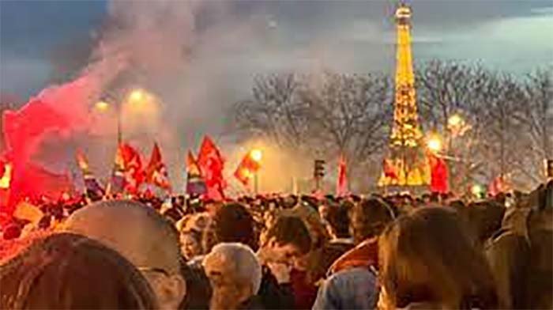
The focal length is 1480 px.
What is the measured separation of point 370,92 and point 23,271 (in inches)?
2644

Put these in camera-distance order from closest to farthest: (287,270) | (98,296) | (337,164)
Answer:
(98,296) < (287,270) < (337,164)

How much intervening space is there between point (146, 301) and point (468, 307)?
6.38ft

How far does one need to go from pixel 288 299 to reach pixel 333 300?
0.97 m

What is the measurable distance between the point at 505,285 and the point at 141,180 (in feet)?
84.6

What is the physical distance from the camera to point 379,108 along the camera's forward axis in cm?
6762

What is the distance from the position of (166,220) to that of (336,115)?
6300 centimetres

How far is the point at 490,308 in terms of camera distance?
4301 millimetres

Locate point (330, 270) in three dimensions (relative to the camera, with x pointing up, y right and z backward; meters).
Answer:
(-0.52, 0.24, -6.59)

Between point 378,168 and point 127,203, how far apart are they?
6409 centimetres

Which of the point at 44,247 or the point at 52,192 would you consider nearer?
the point at 44,247

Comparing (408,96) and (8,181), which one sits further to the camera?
(408,96)

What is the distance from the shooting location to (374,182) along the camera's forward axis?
224 feet

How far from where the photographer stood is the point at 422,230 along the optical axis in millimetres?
4203

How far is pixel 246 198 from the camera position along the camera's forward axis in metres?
21.8

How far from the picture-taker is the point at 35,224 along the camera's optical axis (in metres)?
10.4

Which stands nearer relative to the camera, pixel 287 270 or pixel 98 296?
pixel 98 296

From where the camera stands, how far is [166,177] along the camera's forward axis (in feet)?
105

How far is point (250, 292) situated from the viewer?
20.5 feet

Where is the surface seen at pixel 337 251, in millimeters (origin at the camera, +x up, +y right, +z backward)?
(-513, 325, -7852)

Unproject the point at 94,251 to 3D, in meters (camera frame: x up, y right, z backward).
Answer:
(-0.15, -0.29, -2.32)

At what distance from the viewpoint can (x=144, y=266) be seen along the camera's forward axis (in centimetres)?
338

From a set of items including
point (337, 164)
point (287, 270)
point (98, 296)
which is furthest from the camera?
point (337, 164)
